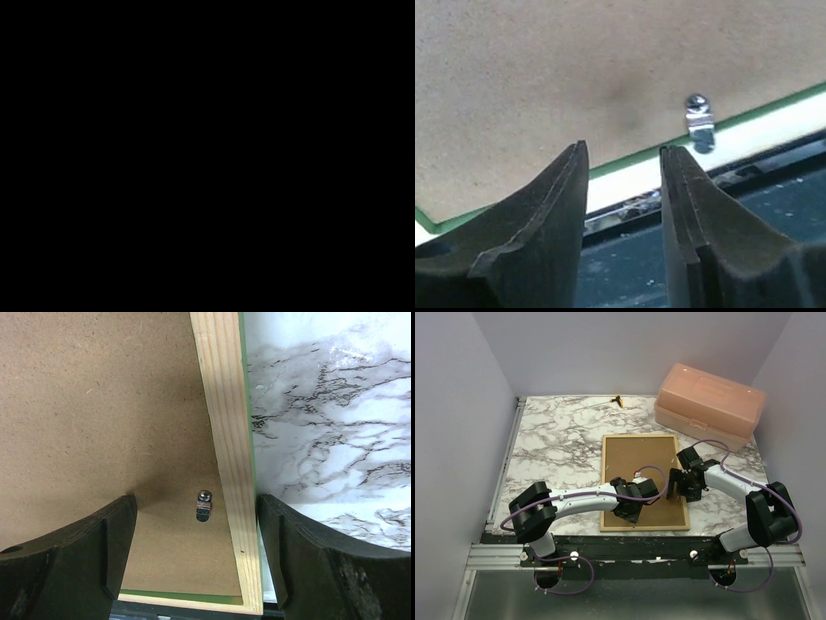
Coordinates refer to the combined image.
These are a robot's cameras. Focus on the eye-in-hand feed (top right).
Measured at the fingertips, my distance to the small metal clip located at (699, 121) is 0.031 m.
